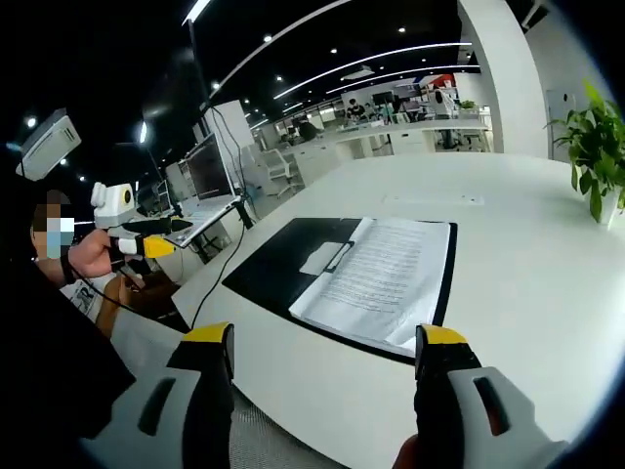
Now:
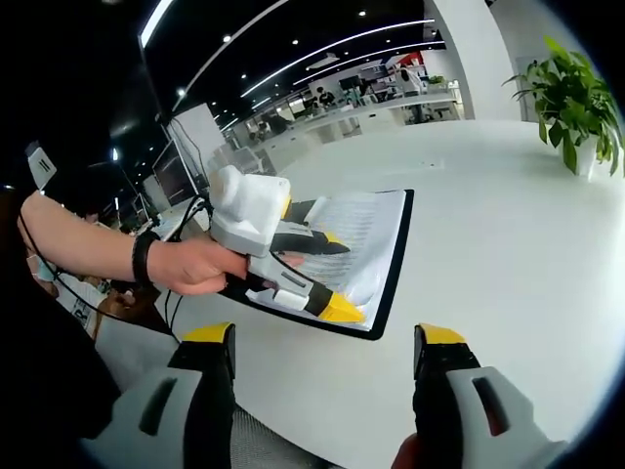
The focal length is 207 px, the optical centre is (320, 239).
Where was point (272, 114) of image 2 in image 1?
[303, 120]
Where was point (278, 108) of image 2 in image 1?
[309, 115]
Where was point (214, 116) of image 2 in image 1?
[245, 114]
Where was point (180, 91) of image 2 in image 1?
[215, 84]
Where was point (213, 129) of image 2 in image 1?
[245, 126]
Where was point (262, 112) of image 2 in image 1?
[292, 117]
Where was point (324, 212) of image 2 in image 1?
[371, 234]
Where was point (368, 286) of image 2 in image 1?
[420, 319]
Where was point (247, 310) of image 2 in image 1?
[288, 325]
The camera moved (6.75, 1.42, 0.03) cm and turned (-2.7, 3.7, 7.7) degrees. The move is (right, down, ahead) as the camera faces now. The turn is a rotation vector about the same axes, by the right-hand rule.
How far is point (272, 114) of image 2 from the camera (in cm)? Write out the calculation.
Same point in image 1: (303, 120)
Lens distortion: too large to triangulate
Estimated depth ≈ 449.3 cm
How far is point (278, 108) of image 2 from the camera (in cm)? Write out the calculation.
Same point in image 1: (309, 115)
Lens distortion: too large to triangulate
Estimated depth ≈ 445.9 cm
